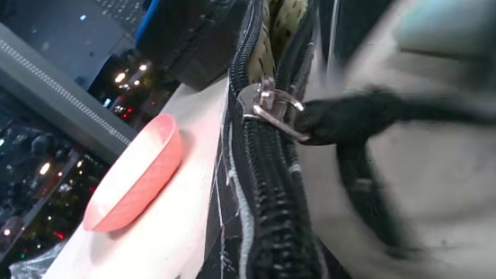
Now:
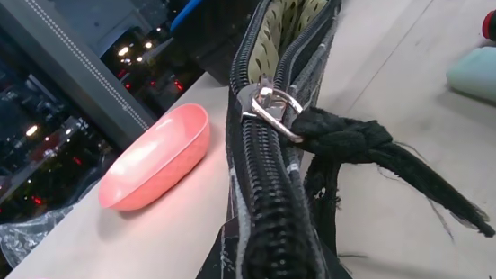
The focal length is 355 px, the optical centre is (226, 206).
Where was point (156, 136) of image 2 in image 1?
[134, 152]
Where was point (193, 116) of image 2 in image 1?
[164, 126]
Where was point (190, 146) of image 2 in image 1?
[161, 156]
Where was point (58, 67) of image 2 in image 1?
[44, 103]
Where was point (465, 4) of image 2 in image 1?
out of view
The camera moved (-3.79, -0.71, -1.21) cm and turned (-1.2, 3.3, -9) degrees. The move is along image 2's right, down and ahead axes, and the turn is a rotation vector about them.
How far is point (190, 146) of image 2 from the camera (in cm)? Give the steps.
Match in image 1: (161, 156)
Lens distortion: small
Without the rotation = (161, 156) rotated by (1.2, -3.3, 9) degrees = (149, 136)
Shift in x = 149 - 190 = -41 px
Pixels from centre = 149 - 226 = -77 px
Depth = (focal length · move right - pixels from centre · move ahead) / shift = (355 · (-3.79) - (-77) · (-1.21)) / (-41) = (-1345.45 - 93.17) / (-41) = -1438.62 / (-41) = 35.1 cm
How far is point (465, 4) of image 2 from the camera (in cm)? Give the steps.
Match in image 1: out of view, so can't triangulate
Depth ≈ 25.8 cm
